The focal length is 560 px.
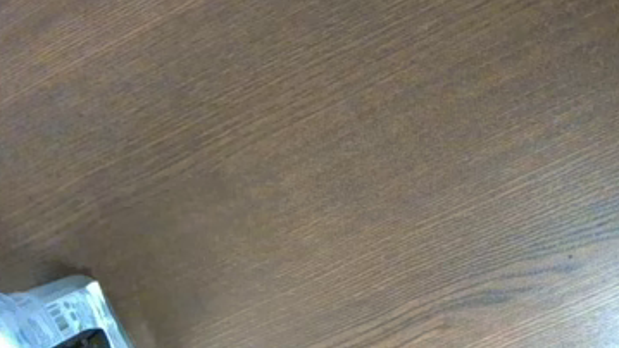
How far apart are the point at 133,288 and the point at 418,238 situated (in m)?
0.203

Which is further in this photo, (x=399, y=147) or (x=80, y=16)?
(x=80, y=16)

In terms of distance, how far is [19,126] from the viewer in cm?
42.2

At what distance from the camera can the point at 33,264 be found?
427 mm

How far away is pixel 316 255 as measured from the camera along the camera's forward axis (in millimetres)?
388

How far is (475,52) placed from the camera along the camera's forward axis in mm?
359

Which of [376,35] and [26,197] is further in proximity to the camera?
[26,197]

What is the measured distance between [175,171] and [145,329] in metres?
0.115

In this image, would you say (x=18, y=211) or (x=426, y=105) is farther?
(x=18, y=211)

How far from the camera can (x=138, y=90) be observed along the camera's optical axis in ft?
1.326

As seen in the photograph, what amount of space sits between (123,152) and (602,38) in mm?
335

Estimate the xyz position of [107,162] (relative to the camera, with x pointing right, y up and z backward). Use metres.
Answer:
(-0.139, 0.008, -0.412)

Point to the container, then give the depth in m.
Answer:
[26, 323], 0.333 m

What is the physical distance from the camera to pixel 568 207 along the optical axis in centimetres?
35.4

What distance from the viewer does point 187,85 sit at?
39.7cm

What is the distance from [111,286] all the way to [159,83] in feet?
0.484

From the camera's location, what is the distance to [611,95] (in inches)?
13.52

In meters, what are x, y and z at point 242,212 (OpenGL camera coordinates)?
(-0.045, -0.026, -0.396)
